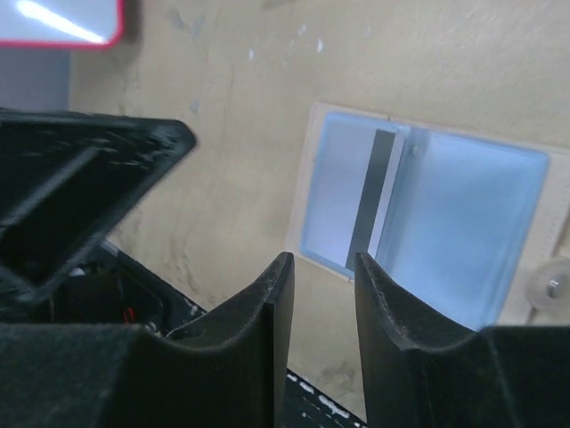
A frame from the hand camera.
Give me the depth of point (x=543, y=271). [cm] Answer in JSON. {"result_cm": 16.5}
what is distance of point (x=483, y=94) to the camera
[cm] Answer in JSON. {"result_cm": 18.3}
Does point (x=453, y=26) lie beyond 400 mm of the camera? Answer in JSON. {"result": false}
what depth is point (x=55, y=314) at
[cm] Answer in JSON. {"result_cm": 40.2}
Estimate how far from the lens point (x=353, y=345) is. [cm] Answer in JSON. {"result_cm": 24.5}
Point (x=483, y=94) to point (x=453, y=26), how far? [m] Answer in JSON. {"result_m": 0.040}
